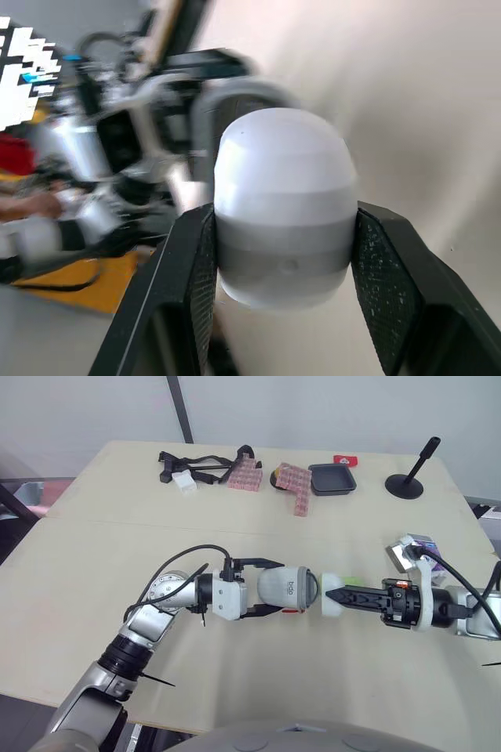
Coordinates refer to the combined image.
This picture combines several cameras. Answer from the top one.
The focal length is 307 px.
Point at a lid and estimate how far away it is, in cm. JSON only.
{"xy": [281, 204], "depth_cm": 7.7}
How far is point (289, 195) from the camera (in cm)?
7.6
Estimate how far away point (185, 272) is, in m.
0.061
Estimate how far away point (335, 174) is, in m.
0.080
